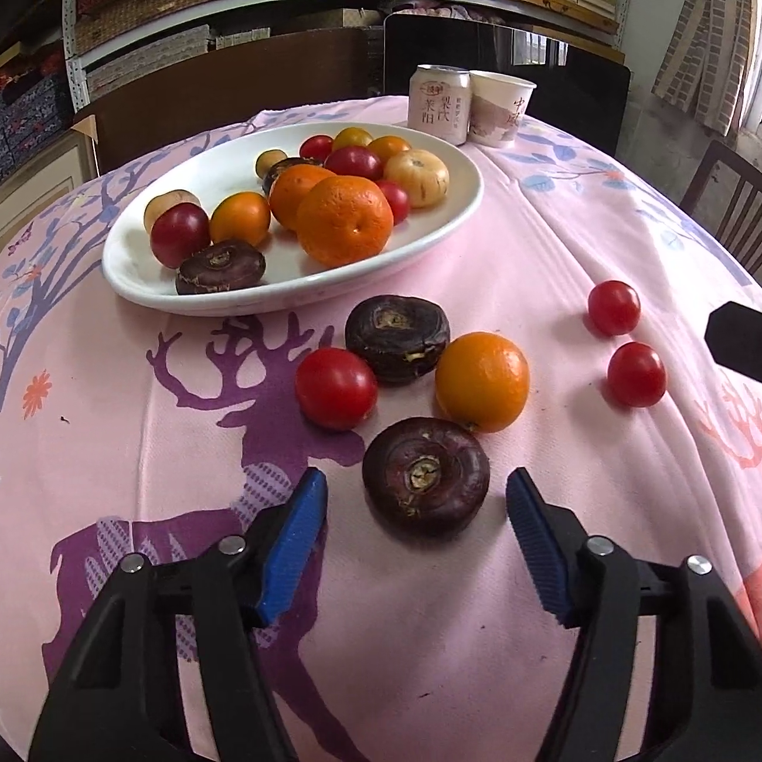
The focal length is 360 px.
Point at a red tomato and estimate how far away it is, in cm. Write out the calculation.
Location: (335, 387)
Endpoints: (298, 368), (371, 411)
Size in pixels = sqrt((371 - 298)^2 + (411 - 368)^2) = 85 px
True size: about 3.1 cm
Depth = focal length * true size / size in pixels = 360 * 3.1 / 85 = 13.1 cm
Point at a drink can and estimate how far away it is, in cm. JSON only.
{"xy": [439, 102], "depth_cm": 27.1}
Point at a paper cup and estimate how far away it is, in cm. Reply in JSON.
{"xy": [499, 108], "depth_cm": 28.4}
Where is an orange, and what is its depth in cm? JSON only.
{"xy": [482, 380], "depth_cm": 12.1}
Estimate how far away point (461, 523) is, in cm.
10.7
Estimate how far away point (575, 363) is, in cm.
16.4
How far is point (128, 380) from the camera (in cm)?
13.8
